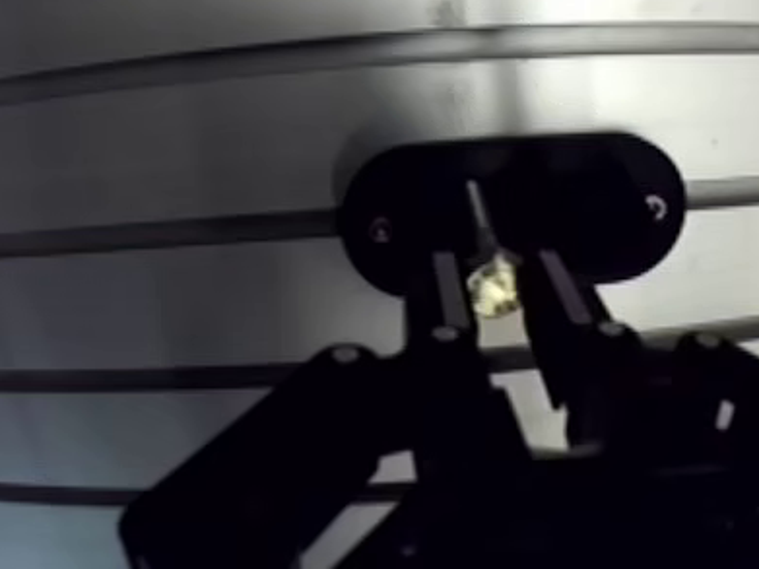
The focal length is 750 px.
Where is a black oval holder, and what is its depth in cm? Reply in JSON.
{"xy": [606, 199], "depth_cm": 20.7}
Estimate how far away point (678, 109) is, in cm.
21.3
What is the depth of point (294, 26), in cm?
20.6
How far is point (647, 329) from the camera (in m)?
0.233
